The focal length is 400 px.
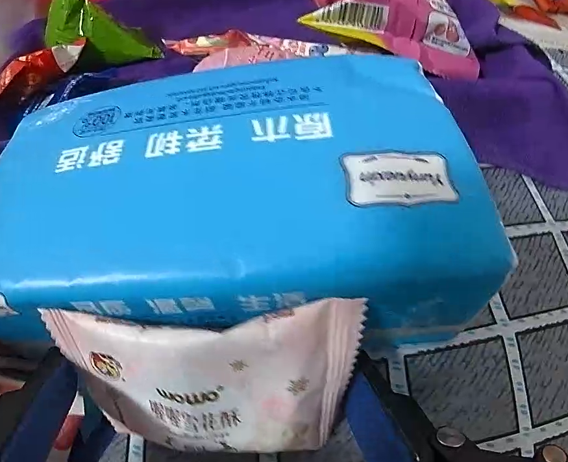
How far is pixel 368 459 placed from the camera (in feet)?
0.277

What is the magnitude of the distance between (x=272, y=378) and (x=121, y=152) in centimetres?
7.1

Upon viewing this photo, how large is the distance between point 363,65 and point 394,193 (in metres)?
0.054

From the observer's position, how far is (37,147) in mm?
110

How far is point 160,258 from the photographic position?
0.085m

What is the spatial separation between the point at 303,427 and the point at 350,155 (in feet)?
0.225

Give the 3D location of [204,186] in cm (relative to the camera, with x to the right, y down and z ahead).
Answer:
(-1.9, -1.1, 9.3)

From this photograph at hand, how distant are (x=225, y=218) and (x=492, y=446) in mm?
107

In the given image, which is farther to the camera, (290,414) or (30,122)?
(30,122)

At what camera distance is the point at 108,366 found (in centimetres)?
8.8

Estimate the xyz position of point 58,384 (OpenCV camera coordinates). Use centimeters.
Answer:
(-5.6, 4.0, 8.5)

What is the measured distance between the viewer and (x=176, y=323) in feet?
0.303

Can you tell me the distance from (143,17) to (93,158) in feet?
0.806

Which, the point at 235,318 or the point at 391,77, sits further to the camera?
the point at 391,77

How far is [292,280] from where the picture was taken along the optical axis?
8.3 centimetres

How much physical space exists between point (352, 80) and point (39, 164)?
98 millimetres

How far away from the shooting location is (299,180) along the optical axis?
92 mm

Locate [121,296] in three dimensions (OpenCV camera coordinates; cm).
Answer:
(-3.6, 1.5, 8.4)

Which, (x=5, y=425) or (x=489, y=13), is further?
(x=489, y=13)

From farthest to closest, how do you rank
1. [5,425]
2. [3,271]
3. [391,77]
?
[391,77], [3,271], [5,425]

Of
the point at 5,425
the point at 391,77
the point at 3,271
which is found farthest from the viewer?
the point at 391,77

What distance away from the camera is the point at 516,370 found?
114 mm

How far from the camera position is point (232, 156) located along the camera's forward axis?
0.097 m
